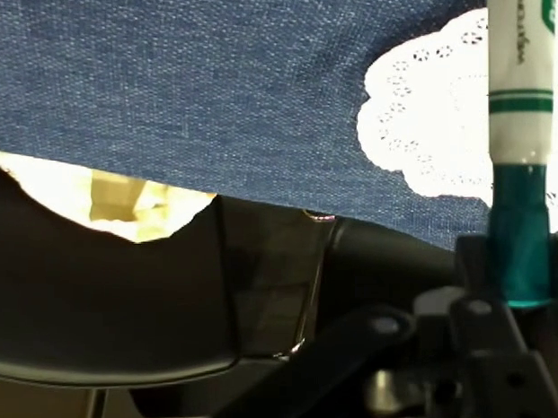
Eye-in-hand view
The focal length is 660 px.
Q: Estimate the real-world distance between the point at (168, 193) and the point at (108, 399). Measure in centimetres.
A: About 136.7 centimetres
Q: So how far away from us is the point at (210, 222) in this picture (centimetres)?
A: About 90.8 centimetres
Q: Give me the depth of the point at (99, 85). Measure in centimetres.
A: About 49.0 centimetres
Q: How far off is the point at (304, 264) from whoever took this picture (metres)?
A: About 2.178 metres
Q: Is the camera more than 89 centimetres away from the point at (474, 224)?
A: No
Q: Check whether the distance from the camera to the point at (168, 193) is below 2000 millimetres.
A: Yes
